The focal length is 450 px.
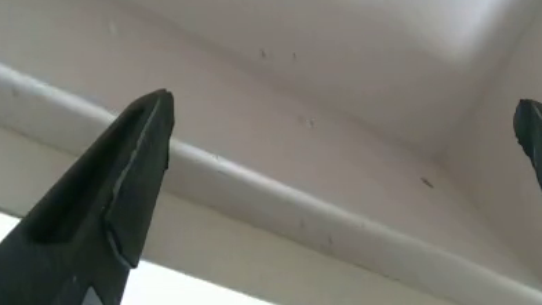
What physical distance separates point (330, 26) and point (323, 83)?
0.030 m

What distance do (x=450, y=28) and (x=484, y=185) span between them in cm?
8.4

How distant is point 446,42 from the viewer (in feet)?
0.751

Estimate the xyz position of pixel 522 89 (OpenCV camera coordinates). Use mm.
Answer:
(130, -33, 219)

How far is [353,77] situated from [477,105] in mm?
73

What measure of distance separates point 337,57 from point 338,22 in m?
0.018

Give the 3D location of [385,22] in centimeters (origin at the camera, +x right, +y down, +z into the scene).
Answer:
(6.0, -6.7, 22.5)

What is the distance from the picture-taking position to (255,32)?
0.229m

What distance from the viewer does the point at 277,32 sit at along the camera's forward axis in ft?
0.750

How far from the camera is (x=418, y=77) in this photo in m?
0.238

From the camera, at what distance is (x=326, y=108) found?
0.241 m

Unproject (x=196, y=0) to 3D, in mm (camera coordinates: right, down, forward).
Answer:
(-36, -75, 222)

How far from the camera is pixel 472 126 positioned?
244mm

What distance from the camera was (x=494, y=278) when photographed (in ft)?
0.572

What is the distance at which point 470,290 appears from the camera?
0.175 metres

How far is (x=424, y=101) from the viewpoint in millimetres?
244
